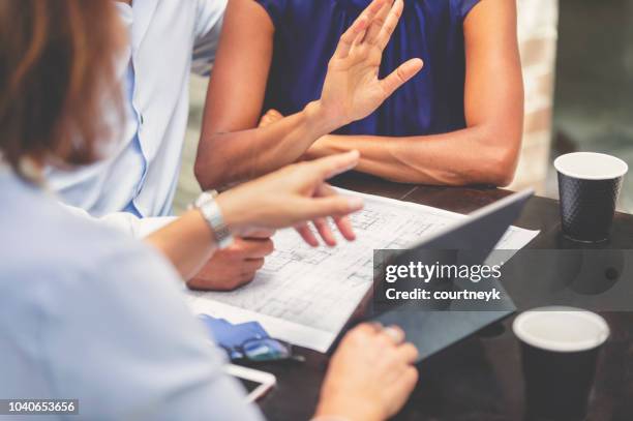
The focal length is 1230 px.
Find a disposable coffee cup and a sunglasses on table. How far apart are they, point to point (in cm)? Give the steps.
Disposable coffee cup: at (589, 193), depth ≈ 162.4 cm
Sunglasses on table: at (262, 351), depth ≈ 139.2 cm
Difference across the image ≈ 45.8 cm
Depth difference = 162.4 - 139.2 = 23.2 cm
Straight-line distance = √(difference across the image² + depth difference²) = √(45.8² + 23.2²) = 51.3 cm
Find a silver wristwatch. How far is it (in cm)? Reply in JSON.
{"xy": [214, 218], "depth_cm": 142.6}
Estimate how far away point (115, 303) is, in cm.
109.5
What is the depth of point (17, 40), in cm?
111.0
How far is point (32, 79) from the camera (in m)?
1.12
